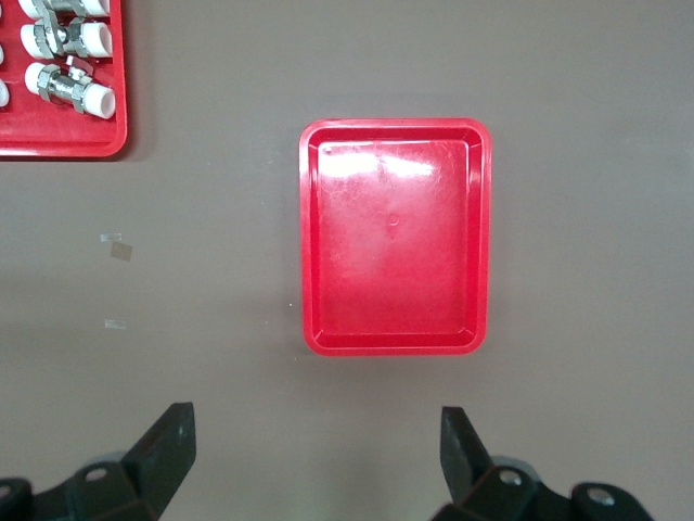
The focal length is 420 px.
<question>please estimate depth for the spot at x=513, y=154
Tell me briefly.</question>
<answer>In camera coordinates, the spot at x=513, y=154 has a depth of 604 mm.</answer>
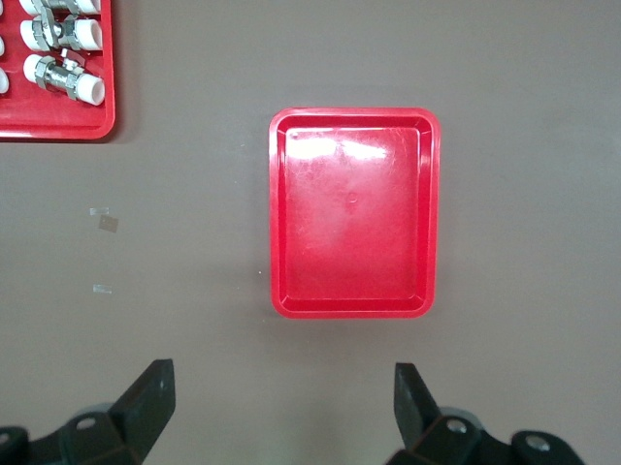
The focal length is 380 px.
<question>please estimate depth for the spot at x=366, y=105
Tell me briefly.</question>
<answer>In camera coordinates, the spot at x=366, y=105 has a depth of 600 mm.</answer>
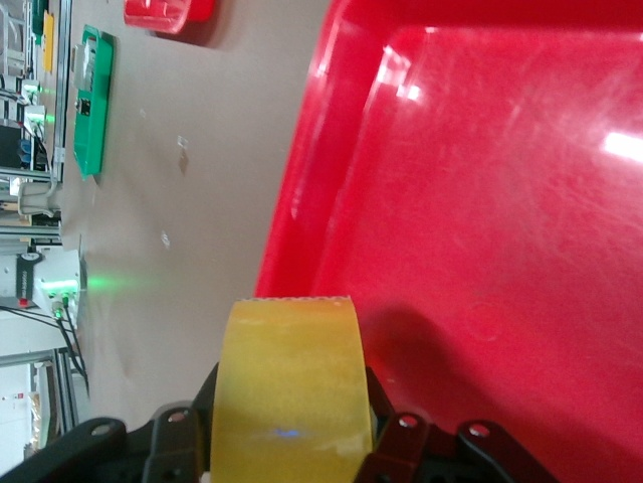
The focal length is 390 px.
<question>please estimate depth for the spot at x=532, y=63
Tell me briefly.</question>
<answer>In camera coordinates, the spot at x=532, y=63 has a depth of 149 mm.</answer>
